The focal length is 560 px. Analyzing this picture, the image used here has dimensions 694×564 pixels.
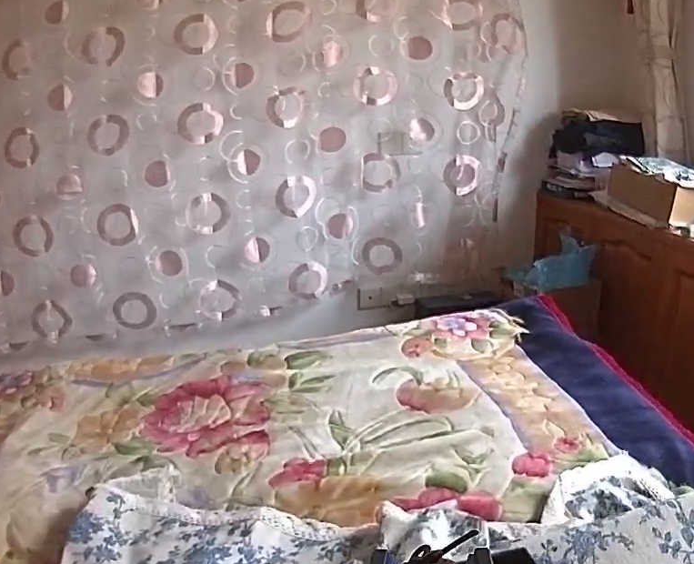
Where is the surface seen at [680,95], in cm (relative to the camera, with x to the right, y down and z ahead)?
(121.1, -79.9, 180.5)

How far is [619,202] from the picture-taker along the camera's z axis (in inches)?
69.48

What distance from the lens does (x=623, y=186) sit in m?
1.740

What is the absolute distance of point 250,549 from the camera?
2.172ft

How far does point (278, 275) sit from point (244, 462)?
1.205 metres

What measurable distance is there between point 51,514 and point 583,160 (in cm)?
202.2

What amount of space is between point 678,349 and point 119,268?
188.7 centimetres

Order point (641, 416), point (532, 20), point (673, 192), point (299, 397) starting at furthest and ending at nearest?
point (532, 20) → point (673, 192) → point (299, 397) → point (641, 416)

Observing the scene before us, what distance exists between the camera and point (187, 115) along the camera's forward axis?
184.1cm

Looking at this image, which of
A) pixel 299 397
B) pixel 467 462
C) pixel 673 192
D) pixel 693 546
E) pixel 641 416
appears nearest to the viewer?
pixel 693 546

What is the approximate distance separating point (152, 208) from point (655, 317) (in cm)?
171.6

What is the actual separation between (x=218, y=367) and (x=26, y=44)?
4.653 ft

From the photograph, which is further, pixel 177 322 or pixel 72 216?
pixel 177 322

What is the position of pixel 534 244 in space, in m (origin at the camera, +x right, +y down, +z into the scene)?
(0.768, -0.178, 2.254)

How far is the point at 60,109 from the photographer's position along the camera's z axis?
1.716 metres

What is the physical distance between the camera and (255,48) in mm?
1829

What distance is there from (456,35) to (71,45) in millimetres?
1357

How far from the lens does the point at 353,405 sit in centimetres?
109.3

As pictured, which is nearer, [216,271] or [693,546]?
[693,546]

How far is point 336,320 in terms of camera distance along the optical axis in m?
2.177

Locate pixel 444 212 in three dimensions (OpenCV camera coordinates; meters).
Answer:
(0.362, -0.273, 2.120)

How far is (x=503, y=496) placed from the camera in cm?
77.0
